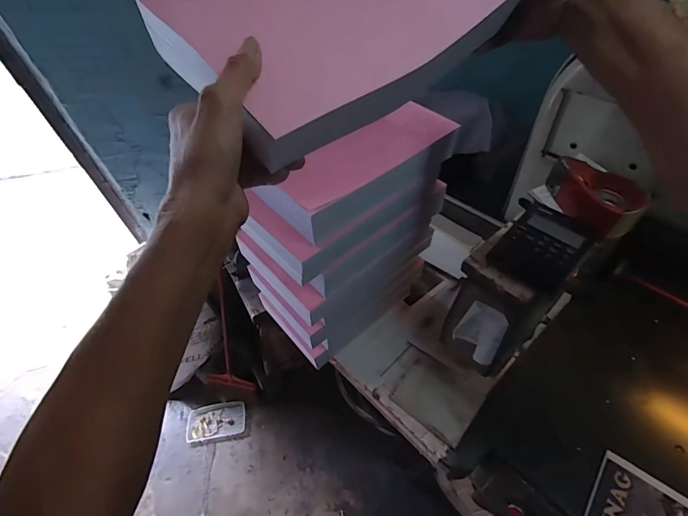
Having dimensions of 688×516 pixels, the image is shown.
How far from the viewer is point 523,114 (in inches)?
46.48

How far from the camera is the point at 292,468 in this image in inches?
58.27

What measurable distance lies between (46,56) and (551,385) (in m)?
1.569

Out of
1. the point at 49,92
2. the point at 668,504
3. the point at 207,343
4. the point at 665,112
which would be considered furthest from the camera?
the point at 207,343

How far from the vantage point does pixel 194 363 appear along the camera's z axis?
167.1 centimetres

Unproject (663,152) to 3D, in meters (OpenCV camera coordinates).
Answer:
(0.271, -0.090, 0.309)

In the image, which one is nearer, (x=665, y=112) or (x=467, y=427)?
(x=665, y=112)

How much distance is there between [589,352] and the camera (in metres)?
0.735

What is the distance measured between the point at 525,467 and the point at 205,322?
1.264 meters

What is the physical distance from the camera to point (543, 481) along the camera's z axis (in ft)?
2.019

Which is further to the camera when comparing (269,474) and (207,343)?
(207,343)

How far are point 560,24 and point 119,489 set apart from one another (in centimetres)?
49.3

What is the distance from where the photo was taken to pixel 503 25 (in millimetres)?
356

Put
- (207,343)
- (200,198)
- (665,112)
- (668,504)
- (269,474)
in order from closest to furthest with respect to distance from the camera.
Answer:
(200,198) < (665,112) < (668,504) < (269,474) < (207,343)

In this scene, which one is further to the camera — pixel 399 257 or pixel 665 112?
pixel 399 257

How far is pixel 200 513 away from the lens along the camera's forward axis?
1.403 meters

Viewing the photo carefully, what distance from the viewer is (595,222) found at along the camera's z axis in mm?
559

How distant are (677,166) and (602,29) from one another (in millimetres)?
130

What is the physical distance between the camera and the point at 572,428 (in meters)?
0.665

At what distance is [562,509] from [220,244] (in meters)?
0.692

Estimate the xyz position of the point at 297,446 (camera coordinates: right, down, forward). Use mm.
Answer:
(-197, 791, 1529)

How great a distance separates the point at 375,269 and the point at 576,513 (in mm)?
507

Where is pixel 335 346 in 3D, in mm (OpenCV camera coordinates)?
(-17, 178, 734)
